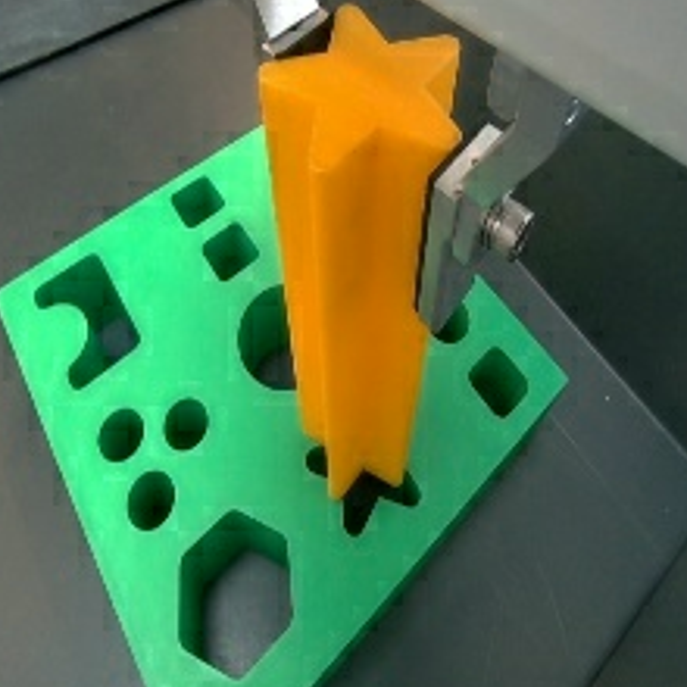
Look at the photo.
Could you work out the distance between the point at [279, 676] and the point at [323, 576]? Use millimetres. Number only.
Answer: 35
Could you work out the distance between the point at [17, 251] and the point at [491, 373]? Use millimetres. Number only.
Answer: 333
Could you work out the distance between the point at [644, 310] and the point at [354, 429]? Use millimetres. Number only.
Answer: 217
Could you estimate how far the point at [644, 310] is from the camera? Use millimetres. Number only.
Answer: 300
How far back from the point at [17, 251] is the point at [182, 110] along the optical axis? Use millimetres. Number only.
Answer: 70
